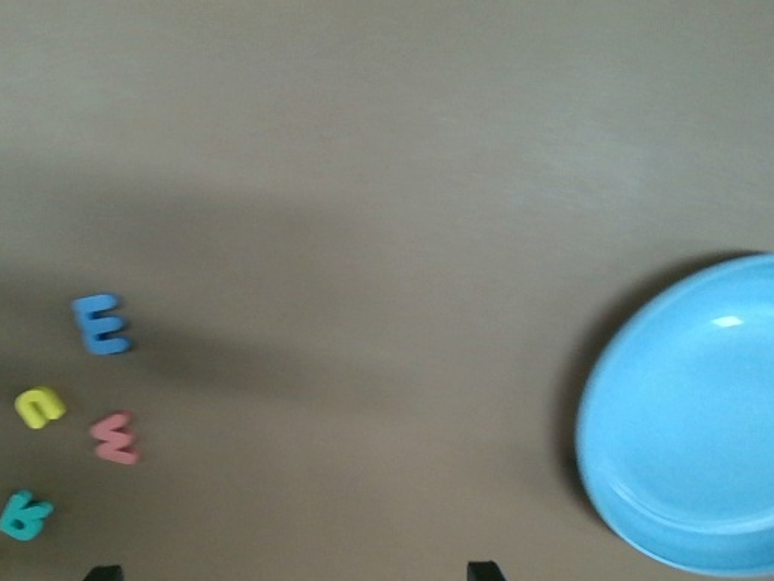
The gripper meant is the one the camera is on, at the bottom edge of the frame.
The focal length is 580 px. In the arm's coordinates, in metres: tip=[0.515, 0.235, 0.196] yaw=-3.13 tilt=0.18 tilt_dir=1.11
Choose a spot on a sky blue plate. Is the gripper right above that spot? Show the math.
Sky blue plate: at (693, 439)
Going straight down, the gripper lands at: (342, 366)
Offset right in the image ≈ 0.217 m
Offset up in the image ≈ -0.044 m
Image right, in the arm's axes = (cos(yaw), sin(yaw)) = (cos(-3.13), sin(-3.13)) = (-1.000, -0.012)
Image up, in the arm's axes = (-sin(yaw), cos(yaw)) = (0.012, -1.000)
Move = offset right × image right + offset up × image up = 0.217 × (-1.000, -0.012) + (-0.044) × (0.012, -1.000) = (-0.218, 0.041) m
New position = tip + move = (0.515, 0.235) + (-0.218, 0.041) = (0.297, 0.276) m
Distance to move = √((-0.218)² + 0.041²) = 0.222 m
Lined up (within 0.02 m)? 0.222 ≥ 0.02, so no
